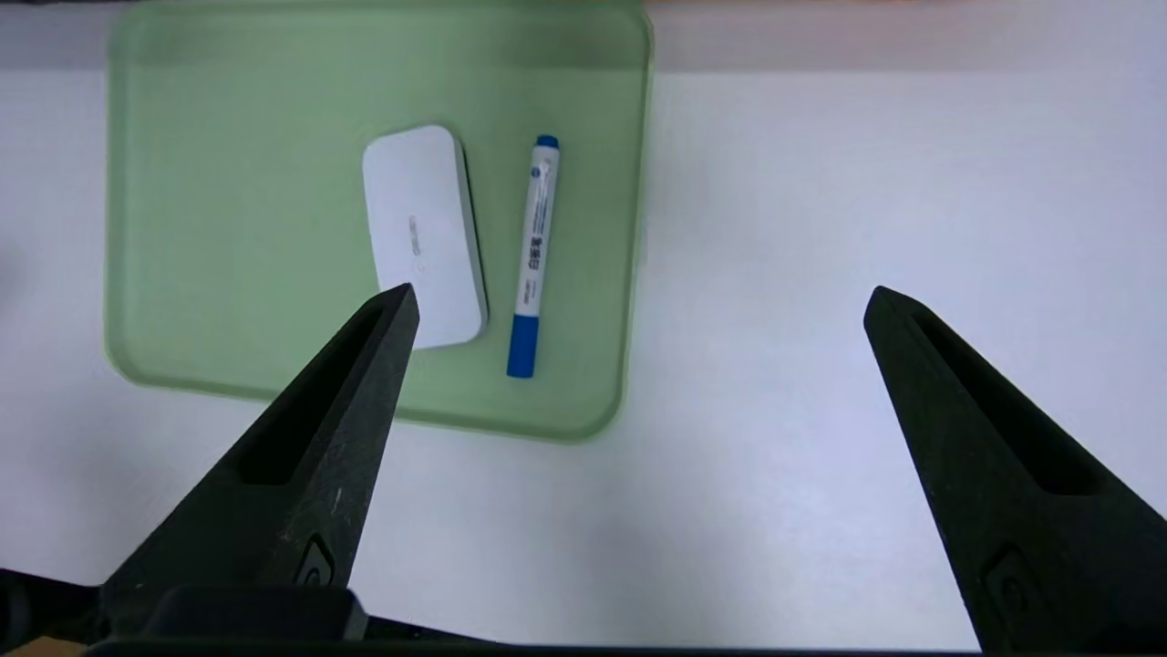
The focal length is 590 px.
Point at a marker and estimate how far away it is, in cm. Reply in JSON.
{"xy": [544, 158], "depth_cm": 34.7}
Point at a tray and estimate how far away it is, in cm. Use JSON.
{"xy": [261, 85], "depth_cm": 40.0}
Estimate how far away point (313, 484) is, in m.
0.074
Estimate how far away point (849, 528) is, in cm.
33.8
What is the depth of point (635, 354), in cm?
35.9
